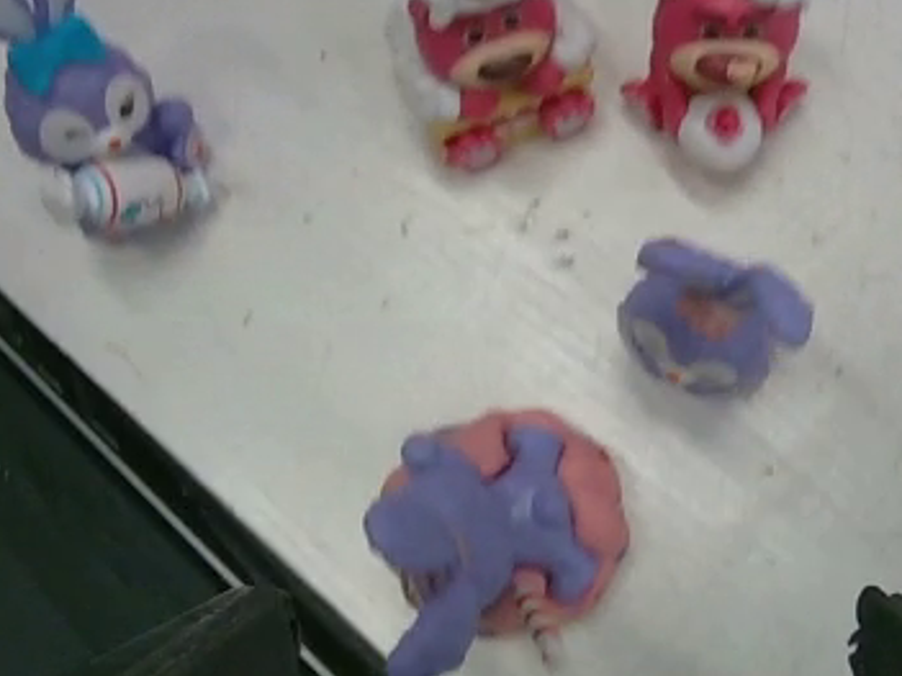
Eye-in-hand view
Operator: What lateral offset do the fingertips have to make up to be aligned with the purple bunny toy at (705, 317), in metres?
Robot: right 0.031
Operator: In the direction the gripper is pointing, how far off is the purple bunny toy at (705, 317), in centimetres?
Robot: 8.5
